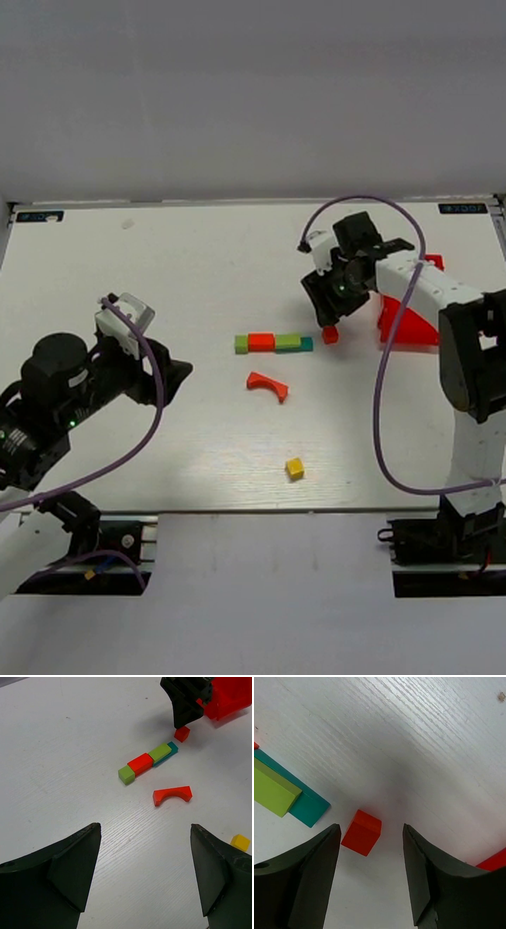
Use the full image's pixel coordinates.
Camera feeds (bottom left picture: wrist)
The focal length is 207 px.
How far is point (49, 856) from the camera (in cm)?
8.5
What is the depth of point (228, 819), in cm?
43.1
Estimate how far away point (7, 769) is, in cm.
41.9
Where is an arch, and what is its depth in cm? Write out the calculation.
Pixel: (172, 794)
Endpoints: (153, 798), (191, 792)
Size in the image = sqrt((191 - 153)^2 + (798 - 792)^2) = 38 px
Real size: about 7.8 cm
Depth = focal length * real size / size in the image = 207 * 7.8 / 38 = 42.5 cm
